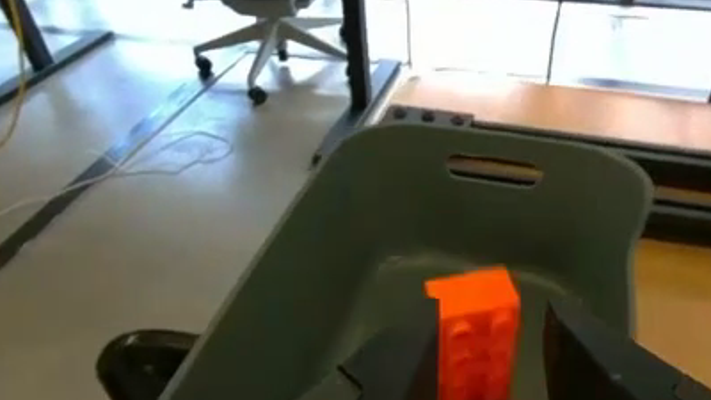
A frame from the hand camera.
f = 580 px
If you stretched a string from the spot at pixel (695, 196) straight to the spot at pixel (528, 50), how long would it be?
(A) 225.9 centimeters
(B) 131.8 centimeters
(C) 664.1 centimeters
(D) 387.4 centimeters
A
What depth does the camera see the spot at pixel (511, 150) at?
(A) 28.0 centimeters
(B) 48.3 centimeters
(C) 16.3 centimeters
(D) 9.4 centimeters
A
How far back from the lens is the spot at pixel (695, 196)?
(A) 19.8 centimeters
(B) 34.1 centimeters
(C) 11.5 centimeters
B
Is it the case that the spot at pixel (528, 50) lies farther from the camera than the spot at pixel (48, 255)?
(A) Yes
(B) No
A
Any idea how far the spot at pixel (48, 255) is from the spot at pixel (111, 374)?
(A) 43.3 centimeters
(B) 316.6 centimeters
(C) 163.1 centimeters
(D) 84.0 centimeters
C
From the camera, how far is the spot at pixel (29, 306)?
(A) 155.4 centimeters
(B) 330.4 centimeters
A
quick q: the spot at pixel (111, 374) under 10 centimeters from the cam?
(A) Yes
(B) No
B
